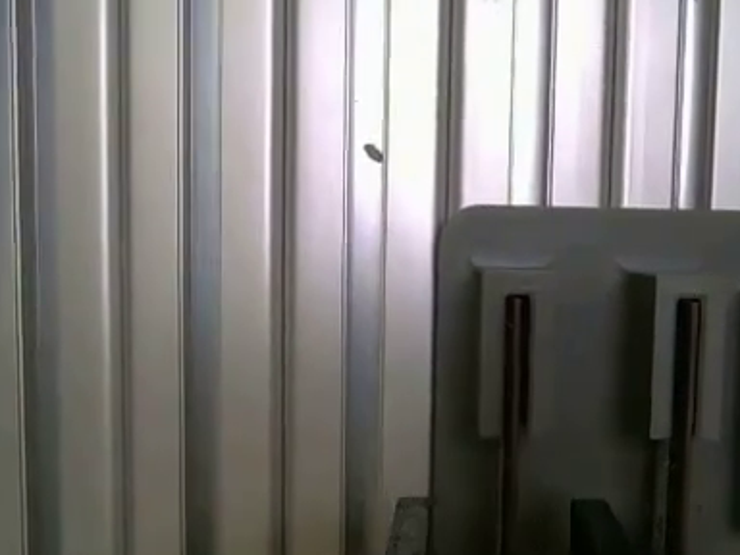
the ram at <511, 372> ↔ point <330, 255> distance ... 56 millimetres
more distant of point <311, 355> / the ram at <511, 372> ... point <311, 355>
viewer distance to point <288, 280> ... 189 millimetres
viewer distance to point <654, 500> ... 173 millimetres
